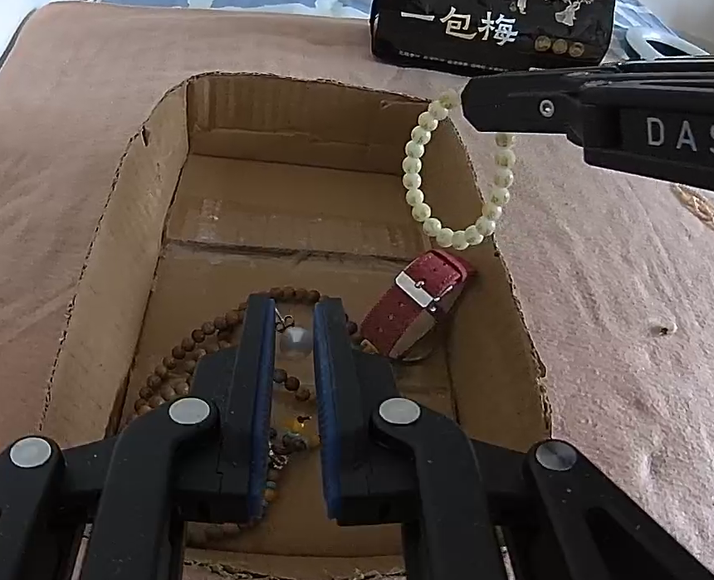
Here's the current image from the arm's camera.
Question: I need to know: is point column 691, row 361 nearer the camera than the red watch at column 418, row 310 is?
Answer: no

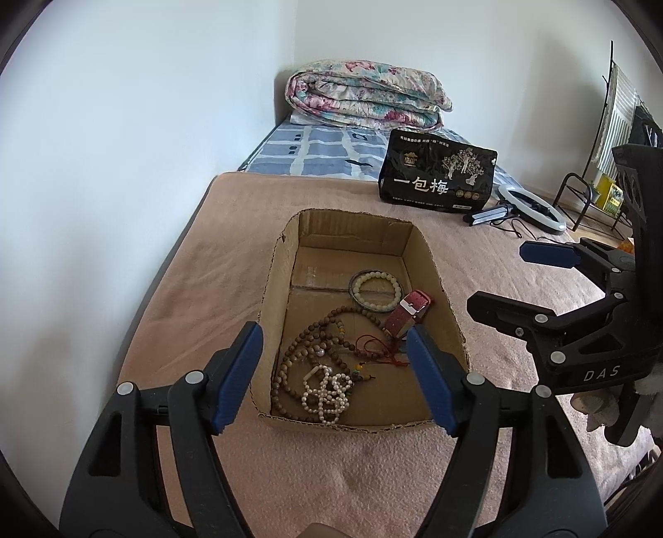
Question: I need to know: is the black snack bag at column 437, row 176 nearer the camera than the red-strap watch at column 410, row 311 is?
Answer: no

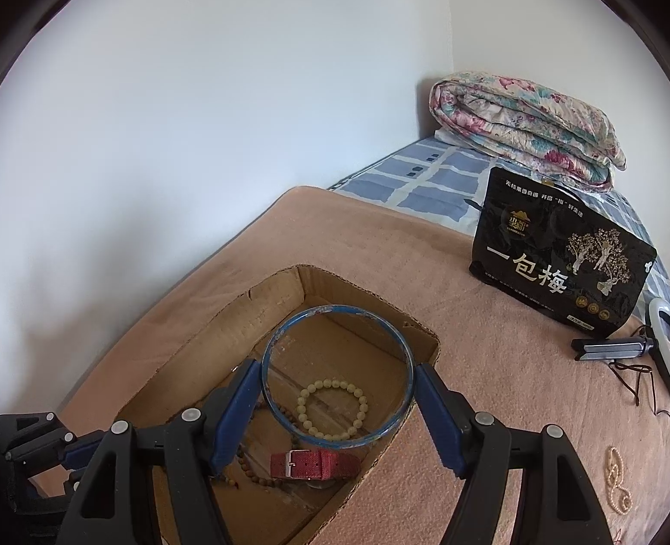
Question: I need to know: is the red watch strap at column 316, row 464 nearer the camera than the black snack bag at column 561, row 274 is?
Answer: yes

